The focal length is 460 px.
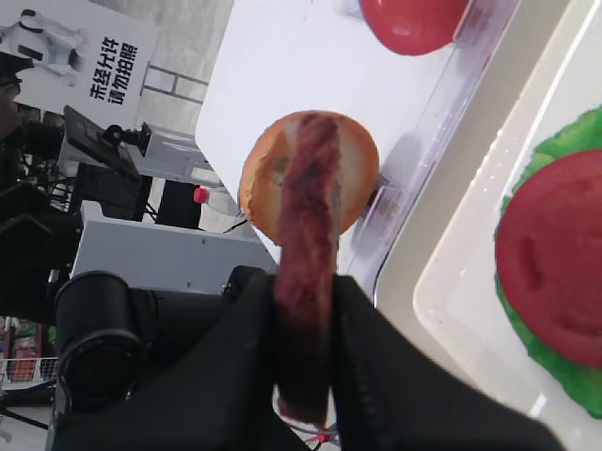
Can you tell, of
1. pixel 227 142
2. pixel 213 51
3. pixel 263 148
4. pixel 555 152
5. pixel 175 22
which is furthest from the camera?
pixel 175 22

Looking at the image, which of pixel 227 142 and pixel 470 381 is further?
pixel 227 142

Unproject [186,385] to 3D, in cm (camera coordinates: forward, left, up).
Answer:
(6.9, 1.7, -2.6)

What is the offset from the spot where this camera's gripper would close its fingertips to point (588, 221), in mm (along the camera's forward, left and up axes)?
(55, -109, 21)

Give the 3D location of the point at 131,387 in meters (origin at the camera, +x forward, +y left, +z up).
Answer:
(0.370, 0.138, -0.141)

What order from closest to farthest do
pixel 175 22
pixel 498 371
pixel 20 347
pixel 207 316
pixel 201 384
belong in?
pixel 201 384, pixel 498 371, pixel 207 316, pixel 20 347, pixel 175 22

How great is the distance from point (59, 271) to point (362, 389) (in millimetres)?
949

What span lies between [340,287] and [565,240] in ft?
0.399

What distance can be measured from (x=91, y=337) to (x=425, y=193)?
0.263 meters

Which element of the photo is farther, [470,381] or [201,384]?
[470,381]

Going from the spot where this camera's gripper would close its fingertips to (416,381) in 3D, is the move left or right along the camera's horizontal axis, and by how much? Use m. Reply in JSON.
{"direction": "right", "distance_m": 0.018}

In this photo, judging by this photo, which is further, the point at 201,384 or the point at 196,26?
the point at 196,26

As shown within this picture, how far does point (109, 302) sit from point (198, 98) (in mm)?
3346

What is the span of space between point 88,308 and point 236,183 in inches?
8.65

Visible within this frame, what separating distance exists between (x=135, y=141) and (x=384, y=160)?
1.047 m

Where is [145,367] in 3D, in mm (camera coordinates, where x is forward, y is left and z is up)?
(373, 128, -127)

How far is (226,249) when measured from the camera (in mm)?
1045

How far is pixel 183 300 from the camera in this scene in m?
0.417

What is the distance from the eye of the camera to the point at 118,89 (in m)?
2.868

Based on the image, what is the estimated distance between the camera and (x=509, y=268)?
201 millimetres

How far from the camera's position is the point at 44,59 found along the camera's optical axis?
2.607m

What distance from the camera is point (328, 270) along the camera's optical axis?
9.6cm

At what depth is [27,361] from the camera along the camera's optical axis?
12.445ft

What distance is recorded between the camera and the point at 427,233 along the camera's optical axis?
0.271 m

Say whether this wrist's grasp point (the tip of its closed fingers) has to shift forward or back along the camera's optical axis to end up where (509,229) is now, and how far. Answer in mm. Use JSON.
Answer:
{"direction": "forward", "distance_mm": 80}

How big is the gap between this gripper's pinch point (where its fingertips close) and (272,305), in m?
0.024

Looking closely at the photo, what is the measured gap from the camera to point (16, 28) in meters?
2.453
